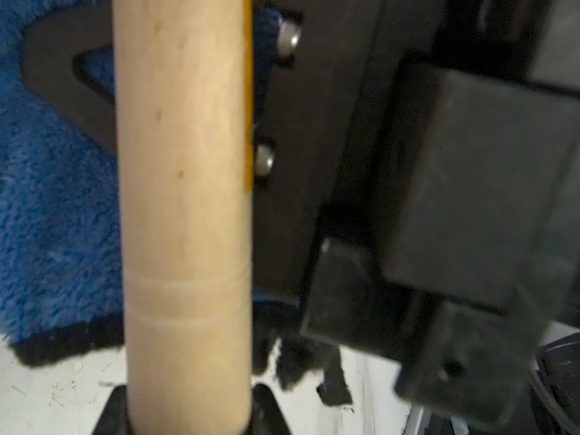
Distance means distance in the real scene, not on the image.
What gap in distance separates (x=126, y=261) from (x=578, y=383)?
1.133 feet

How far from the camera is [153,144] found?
0.210 feet

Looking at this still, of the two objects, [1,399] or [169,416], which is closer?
[169,416]

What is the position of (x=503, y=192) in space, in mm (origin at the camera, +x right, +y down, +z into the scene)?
(25, -3, 60)

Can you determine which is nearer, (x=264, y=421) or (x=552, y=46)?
(x=552, y=46)

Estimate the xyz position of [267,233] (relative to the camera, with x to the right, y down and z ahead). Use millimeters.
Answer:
(-5, 3, 84)

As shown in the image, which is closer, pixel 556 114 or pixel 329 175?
pixel 556 114

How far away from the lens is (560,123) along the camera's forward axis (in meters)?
0.057

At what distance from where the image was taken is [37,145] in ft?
0.300

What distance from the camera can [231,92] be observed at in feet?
0.220

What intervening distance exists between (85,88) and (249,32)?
0.043 meters

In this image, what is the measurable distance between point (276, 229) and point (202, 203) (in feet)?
0.065

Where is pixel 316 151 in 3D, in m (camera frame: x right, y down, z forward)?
(0.004, -0.011, 0.076)

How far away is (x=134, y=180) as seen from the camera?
6.6 cm

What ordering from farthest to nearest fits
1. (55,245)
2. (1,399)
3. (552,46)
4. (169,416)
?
1. (1,399)
2. (55,245)
3. (169,416)
4. (552,46)

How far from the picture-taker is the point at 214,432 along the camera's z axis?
7.8 cm

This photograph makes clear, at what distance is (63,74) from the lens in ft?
0.283

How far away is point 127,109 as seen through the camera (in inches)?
2.54

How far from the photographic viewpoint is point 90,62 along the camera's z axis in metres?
0.088

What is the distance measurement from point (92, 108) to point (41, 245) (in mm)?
33

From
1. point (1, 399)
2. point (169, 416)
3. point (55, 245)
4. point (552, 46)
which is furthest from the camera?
point (1, 399)

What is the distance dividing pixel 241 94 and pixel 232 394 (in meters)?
0.049
